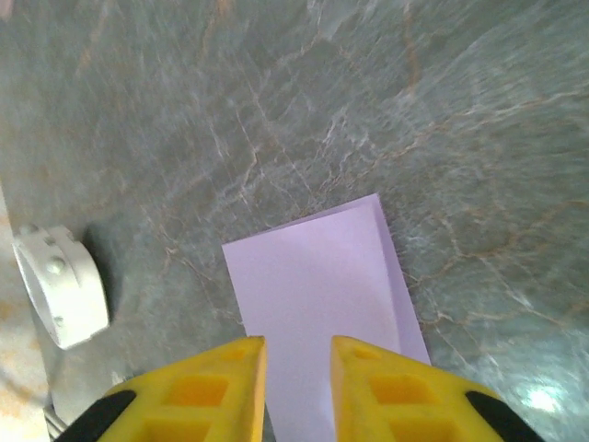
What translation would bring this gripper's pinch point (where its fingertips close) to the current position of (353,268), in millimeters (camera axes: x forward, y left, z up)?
(47, -21, 16)

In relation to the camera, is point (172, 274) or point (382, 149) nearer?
point (382, 149)

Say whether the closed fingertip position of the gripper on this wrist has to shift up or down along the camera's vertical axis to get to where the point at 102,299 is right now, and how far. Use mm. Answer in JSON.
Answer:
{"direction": "down", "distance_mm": 33}

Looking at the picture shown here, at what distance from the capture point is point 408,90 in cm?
11.5

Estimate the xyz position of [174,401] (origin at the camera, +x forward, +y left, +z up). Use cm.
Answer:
(6.8, 2.4, -3.5)

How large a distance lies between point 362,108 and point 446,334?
0.273 feet

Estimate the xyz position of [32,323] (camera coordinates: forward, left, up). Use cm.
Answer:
(58.8, 43.8, -17.4)

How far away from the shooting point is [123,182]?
0.848ft

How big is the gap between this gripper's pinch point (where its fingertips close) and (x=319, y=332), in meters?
0.066

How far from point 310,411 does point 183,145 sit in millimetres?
153

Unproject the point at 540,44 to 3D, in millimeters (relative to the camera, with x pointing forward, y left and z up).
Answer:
(92, -62, 45)

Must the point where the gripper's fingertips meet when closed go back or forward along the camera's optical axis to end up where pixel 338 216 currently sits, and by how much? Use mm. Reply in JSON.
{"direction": "forward", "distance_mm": 48}

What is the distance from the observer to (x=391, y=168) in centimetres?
12.4

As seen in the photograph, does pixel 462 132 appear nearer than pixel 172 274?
Yes

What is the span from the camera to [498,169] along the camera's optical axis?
103 mm

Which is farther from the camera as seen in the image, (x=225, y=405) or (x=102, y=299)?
(x=102, y=299)

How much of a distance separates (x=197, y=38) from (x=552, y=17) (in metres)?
0.150

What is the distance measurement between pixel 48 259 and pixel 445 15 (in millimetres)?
304

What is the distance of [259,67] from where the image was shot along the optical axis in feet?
0.508

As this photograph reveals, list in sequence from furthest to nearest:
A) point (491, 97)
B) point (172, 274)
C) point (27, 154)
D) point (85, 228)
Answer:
1. point (27, 154)
2. point (85, 228)
3. point (172, 274)
4. point (491, 97)

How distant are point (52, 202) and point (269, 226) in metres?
0.319

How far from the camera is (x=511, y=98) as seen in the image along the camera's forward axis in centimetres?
9.7

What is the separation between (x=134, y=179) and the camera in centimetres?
24.6

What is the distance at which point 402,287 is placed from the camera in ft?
0.420

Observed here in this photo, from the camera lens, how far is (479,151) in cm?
10.5

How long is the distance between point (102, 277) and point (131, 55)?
19.4 cm

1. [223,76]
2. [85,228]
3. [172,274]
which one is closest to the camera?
[223,76]
